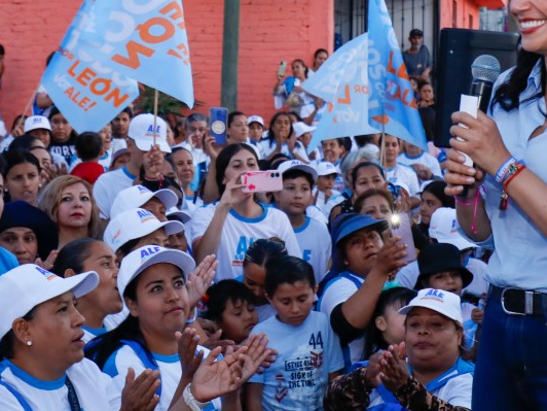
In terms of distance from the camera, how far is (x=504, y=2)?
24.0m

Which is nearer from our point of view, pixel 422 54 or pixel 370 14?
pixel 370 14

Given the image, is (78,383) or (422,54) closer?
(78,383)

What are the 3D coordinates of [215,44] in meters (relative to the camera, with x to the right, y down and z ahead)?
(-0.87, -2.39, 17.76)

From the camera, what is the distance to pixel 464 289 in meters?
7.12

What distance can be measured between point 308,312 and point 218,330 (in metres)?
0.78

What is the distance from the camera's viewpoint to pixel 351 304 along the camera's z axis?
6.29 meters

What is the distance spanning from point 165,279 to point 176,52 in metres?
3.72

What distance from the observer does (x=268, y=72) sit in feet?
58.0

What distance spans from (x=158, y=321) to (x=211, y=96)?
42.4 ft

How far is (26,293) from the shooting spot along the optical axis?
437cm

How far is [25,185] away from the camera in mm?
8053

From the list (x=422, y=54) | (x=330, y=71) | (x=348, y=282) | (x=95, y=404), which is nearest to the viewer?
(x=95, y=404)

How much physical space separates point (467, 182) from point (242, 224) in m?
4.77

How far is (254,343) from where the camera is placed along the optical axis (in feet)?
14.4

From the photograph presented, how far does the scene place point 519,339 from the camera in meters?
2.82

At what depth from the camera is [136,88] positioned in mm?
8734

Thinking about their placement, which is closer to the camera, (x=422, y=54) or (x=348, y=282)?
(x=348, y=282)

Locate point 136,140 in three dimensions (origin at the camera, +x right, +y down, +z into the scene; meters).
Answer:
(-1.10, -0.52, 9.51)

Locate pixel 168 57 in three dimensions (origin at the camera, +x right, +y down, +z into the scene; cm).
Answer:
(-75, -105, 846)

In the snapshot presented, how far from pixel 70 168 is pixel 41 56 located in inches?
293

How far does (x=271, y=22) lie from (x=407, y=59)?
230 centimetres

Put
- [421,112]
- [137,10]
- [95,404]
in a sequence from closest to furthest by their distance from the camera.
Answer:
[95,404] < [137,10] < [421,112]
